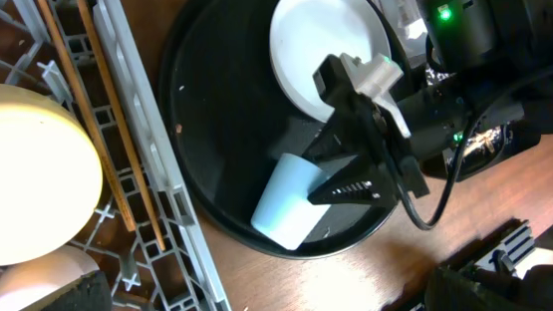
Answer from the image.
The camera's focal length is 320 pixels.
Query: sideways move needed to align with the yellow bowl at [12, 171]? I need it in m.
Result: About 0.149 meters left.
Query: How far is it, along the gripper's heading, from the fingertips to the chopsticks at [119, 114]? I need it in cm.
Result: 22.0 centimeters or so.
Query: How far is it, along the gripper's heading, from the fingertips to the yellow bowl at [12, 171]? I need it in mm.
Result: Roughly 96 millimeters.
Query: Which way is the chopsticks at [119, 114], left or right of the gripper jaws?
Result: From what I can see, left.
